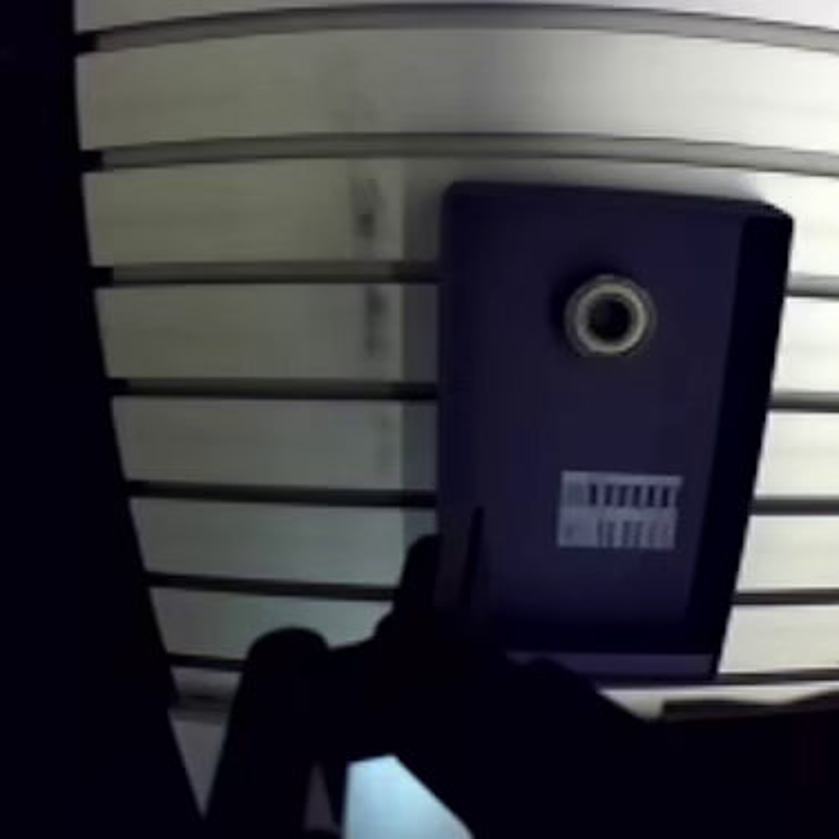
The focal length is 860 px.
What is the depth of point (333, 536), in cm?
37.5
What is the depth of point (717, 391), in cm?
34.2
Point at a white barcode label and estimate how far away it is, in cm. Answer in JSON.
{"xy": [616, 507], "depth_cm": 36.2}
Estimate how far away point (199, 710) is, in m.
0.409
